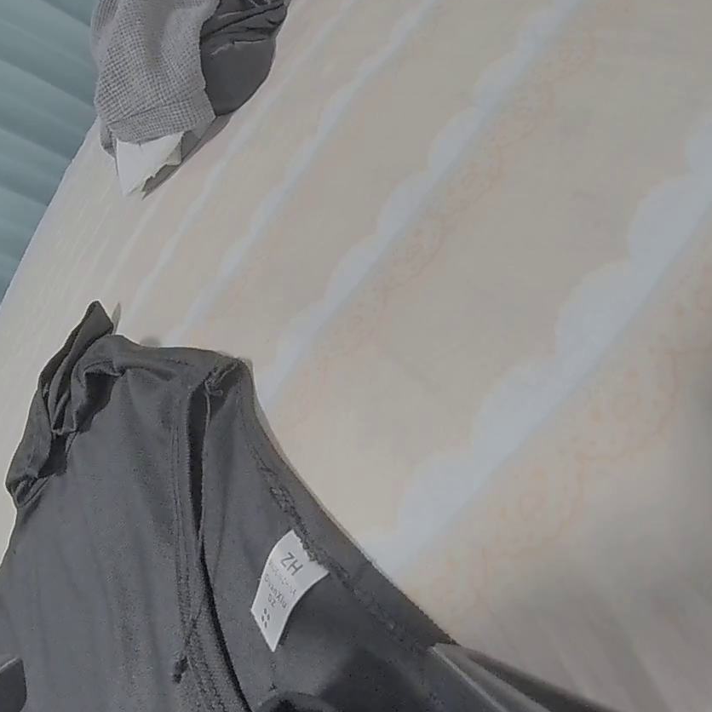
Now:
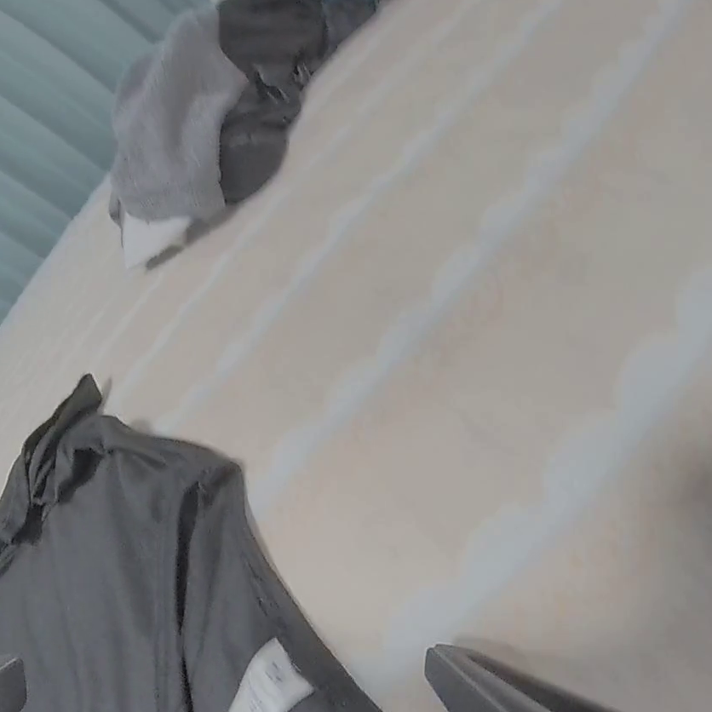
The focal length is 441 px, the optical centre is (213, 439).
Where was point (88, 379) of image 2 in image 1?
[96, 306]
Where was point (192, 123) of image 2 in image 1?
[171, 38]
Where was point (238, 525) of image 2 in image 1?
[248, 423]
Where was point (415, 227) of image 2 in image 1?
[406, 105]
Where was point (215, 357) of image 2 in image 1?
[216, 264]
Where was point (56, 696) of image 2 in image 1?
[90, 616]
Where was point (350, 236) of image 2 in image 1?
[342, 123]
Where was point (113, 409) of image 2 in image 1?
[122, 331]
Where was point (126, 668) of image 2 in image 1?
[151, 577]
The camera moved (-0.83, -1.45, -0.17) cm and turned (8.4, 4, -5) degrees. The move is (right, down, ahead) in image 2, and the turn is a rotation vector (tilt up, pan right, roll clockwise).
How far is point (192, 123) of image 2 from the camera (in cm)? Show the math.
Same point in image 1: (171, 38)
Lens distortion: too large to triangulate
Depth by eye: about 27.0 cm
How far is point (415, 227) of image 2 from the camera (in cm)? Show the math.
Same point in image 1: (406, 105)
Lens distortion: too large to triangulate
Depth by eye: about 16.4 cm
